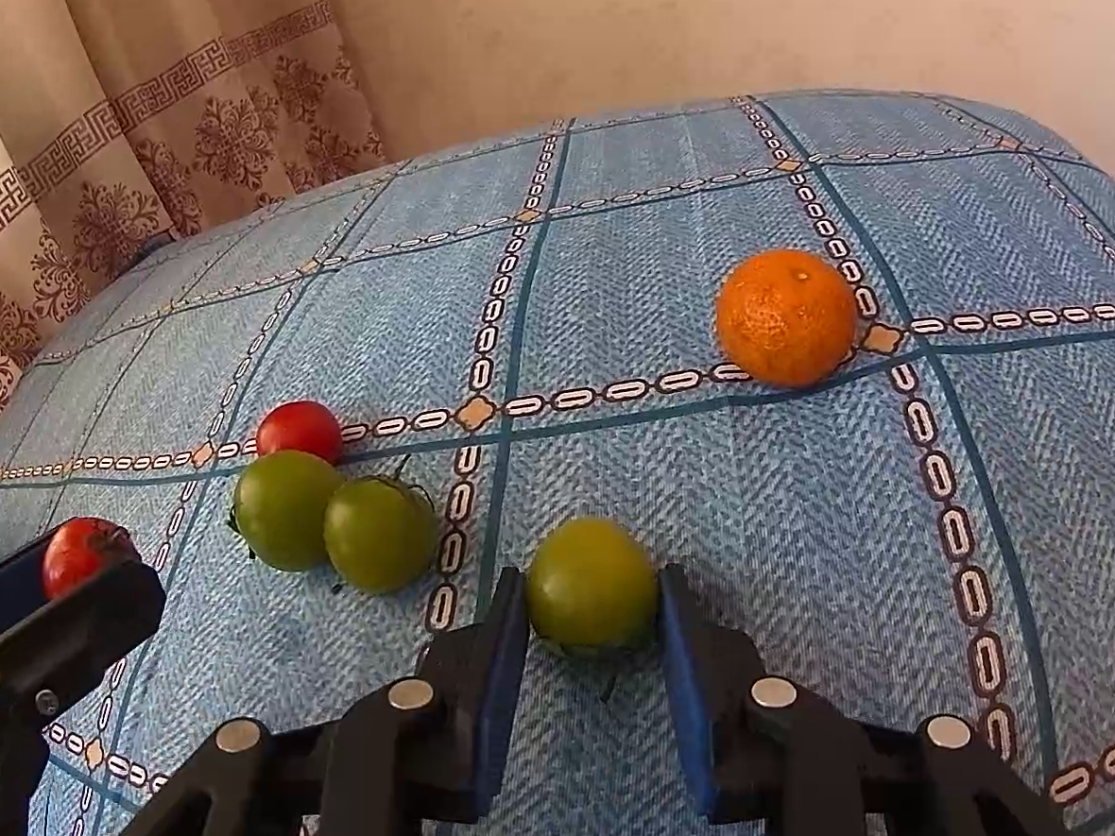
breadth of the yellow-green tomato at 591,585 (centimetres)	2.6
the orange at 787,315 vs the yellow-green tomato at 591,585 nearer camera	yellow-green tomato
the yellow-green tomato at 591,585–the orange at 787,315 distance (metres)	0.082
